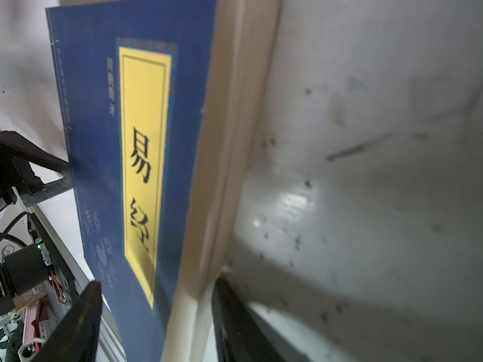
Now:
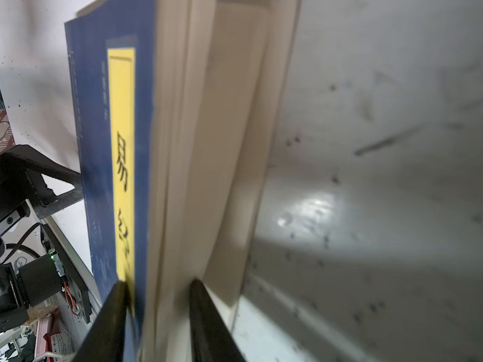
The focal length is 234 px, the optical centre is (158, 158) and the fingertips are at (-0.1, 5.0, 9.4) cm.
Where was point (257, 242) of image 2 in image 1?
[233, 241]
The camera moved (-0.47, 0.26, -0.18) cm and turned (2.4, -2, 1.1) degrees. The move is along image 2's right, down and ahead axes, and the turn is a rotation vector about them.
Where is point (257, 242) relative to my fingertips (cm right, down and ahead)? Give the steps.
In image 1: (233, 241)
Lens distortion: small
Corrected for the turn = (233, 241) rotated by (-2.4, 2, -1.1) degrees = (245, 252)
Parallax in x = 245 − 257 = -12 px
Pixels from centre = 245 − 158 = 87 px
Depth = (focal length × move right − pixels from centre × move ahead) ÷ parallax = (234 × (-0.47) − 87 × (-0.18)) ÷ (-12) = (-109.98 − (-15.66)) ÷ (-12) = -94.32 ÷ (-12) = 7.9 cm
Right of the camera ≈ 3.3 cm
Down from the camera ≈ 2.6 cm
Offset = (right, down, depth) − fingertips = (3.3, 2.6, 7.9) − (-0.1, 5.0, 9.4) = (3.4, -2.4, -1.5) cm
Would the fingertips close on that exact spot? no
